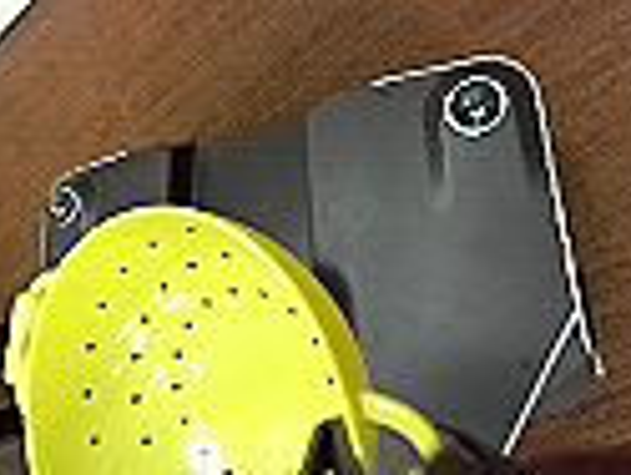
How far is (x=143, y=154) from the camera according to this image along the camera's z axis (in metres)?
0.609

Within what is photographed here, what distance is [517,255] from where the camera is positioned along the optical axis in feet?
1.284

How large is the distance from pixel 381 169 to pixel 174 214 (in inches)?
12.88

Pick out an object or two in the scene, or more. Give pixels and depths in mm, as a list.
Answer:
- yellow-green bowl (184, 346): 173 mm

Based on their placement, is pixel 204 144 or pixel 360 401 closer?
pixel 360 401

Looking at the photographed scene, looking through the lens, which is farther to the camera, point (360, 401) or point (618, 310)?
point (618, 310)

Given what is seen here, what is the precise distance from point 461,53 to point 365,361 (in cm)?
50.6

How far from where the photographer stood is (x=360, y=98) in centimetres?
48.0

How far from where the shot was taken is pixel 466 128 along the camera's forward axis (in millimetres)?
423

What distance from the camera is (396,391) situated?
1.363 ft

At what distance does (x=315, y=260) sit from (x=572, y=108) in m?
0.432

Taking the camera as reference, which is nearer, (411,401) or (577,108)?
(411,401)

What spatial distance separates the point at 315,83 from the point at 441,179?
44.0cm

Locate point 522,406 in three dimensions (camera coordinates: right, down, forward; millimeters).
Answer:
(167, 137, 368)

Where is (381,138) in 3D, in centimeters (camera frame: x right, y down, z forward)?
(6.7, -10.0, 46.3)

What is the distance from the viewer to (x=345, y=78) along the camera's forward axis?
77.3 centimetres

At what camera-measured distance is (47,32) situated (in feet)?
3.593

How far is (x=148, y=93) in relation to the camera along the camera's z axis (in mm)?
952
